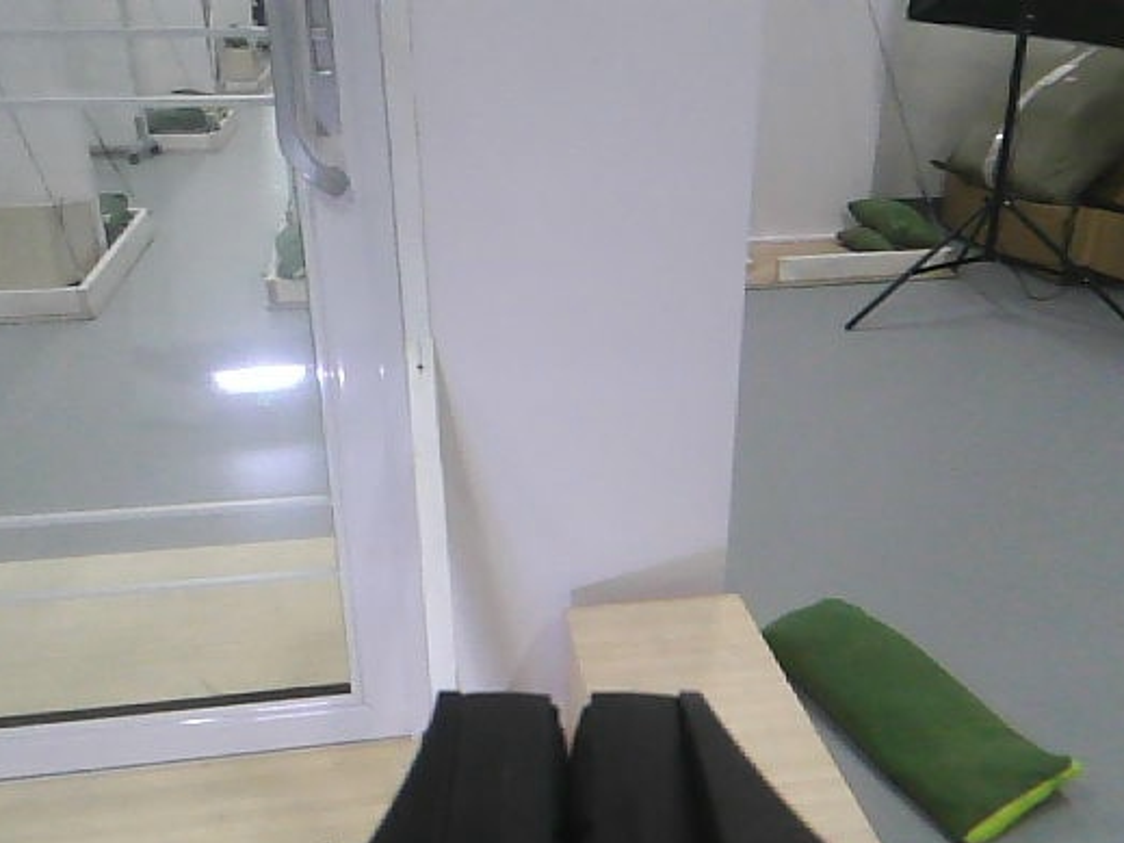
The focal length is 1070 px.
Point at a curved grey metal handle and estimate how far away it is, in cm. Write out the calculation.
Pixel: (302, 81)
Edge pixels: (276, 101), (336, 94)
Apparent size = sqrt((336 - 276)**2 + (101 - 94)**2) = 60 px
True size ~ 5.8 cm
Distance = focal length * true size / apparent size = 1070 * 5.8 / 60 = 103.4 cm
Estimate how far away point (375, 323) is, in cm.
116.6
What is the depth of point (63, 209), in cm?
107.2
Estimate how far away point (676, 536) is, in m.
1.36
